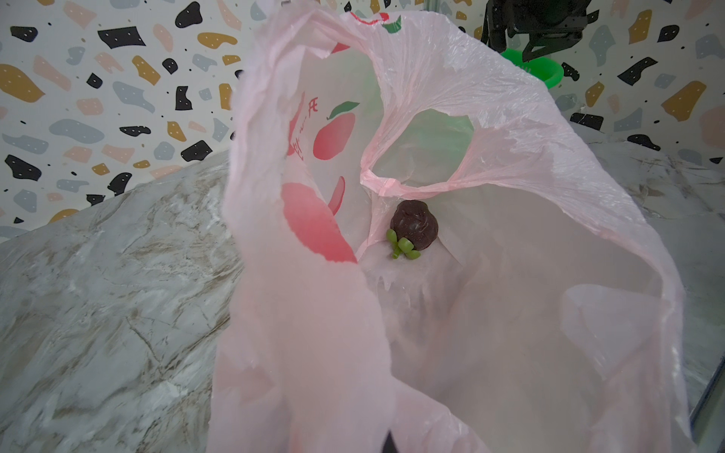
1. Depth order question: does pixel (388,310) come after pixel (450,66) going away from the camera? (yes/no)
Yes
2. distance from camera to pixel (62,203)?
Relative to the camera, pixel (62,203) sits at a depth of 47.0 cm.
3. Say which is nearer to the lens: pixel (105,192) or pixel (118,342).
Of pixel (105,192) and pixel (118,342), the shallower in depth is pixel (118,342).
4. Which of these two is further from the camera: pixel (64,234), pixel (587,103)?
As for pixel (64,234) and pixel (587,103), the farther away is pixel (587,103).
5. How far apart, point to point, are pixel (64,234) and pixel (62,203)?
Pixel (64,234) and pixel (62,203) are 8.4 cm apart.
